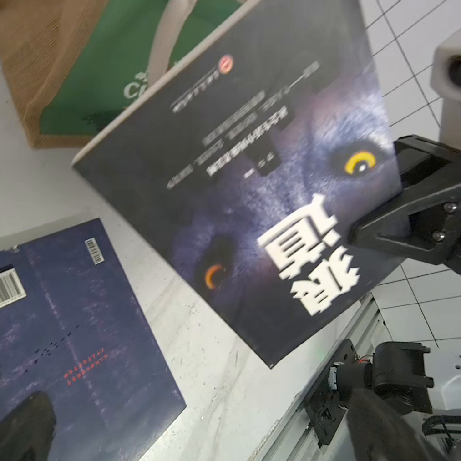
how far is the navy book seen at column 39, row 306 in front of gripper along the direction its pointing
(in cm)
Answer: Close to 14.6 cm.
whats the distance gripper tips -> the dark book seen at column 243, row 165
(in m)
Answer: 0.104 m from the fingertips.
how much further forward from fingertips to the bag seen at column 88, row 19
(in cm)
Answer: 19.6 cm from the fingertips.
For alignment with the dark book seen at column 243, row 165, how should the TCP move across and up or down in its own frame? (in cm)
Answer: Move 2.5 cm right and 4.5 cm up.
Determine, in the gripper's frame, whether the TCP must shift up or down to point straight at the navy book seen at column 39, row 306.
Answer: It's down.
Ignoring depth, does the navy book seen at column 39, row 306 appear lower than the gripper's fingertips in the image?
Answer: No.
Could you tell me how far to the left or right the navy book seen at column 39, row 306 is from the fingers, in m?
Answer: Probably 0.132 m left.
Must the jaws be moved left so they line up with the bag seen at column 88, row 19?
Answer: yes
